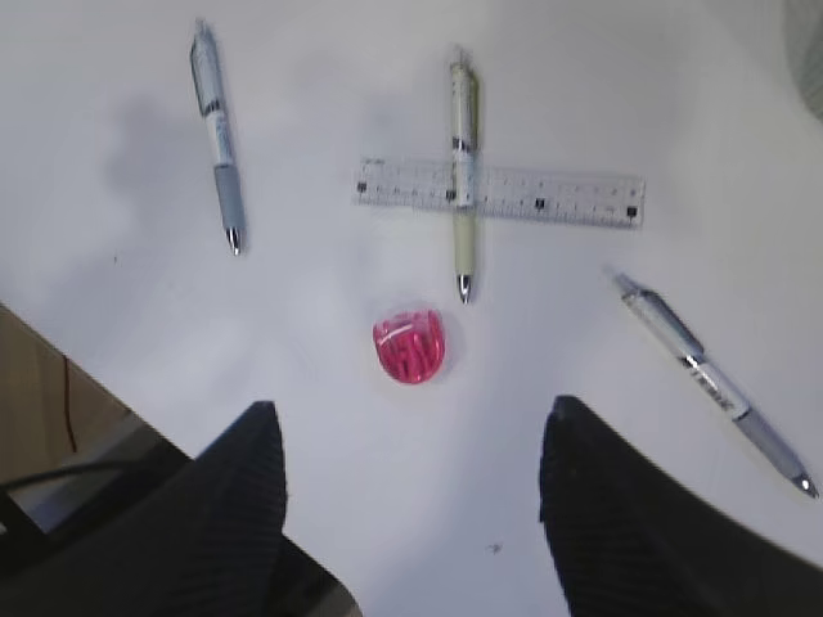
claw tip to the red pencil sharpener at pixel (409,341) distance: 0.226 metres.
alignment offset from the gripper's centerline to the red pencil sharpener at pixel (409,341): 0.004 metres to the right and 0.099 metres down.
